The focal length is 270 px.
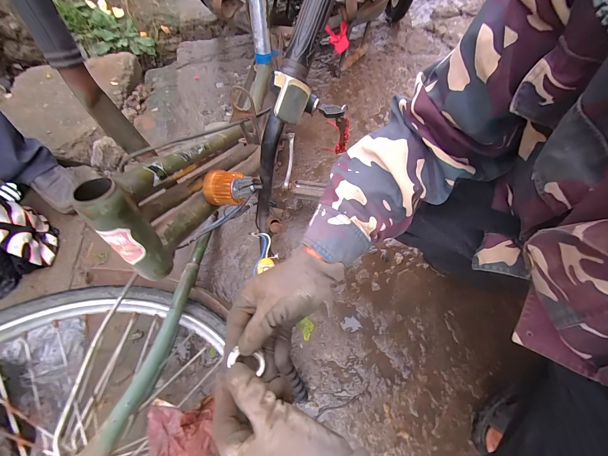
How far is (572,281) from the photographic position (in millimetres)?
195

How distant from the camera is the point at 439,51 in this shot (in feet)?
3.415

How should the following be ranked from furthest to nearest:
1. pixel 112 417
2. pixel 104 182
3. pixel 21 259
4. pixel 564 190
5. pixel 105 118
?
pixel 21 259 → pixel 112 417 → pixel 105 118 → pixel 104 182 → pixel 564 190

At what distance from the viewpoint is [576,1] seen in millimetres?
177

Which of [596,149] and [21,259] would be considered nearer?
[596,149]

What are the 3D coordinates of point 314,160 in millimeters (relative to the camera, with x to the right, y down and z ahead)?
(34, -206, 833)

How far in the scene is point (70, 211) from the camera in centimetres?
75.7

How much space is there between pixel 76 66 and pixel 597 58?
1.329 ft

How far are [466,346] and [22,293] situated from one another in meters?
1.034

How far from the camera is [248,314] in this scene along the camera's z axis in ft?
1.057

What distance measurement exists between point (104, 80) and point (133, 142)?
1027mm

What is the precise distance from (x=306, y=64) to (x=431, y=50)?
3.300 feet

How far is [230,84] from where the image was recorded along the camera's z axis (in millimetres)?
1027

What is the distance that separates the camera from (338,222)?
0.317 meters

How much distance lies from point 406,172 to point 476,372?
48.7 centimetres

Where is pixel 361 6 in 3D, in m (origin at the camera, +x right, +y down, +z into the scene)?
(0.169, -0.651, 0.805)

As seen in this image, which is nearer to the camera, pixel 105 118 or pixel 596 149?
pixel 596 149

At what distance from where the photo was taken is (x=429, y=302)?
623mm

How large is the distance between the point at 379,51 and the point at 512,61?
101.8 cm

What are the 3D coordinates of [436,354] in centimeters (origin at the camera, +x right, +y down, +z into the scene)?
(27.9, 26.5, 57.5)

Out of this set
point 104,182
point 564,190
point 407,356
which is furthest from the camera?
point 407,356

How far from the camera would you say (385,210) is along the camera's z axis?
0.337 metres
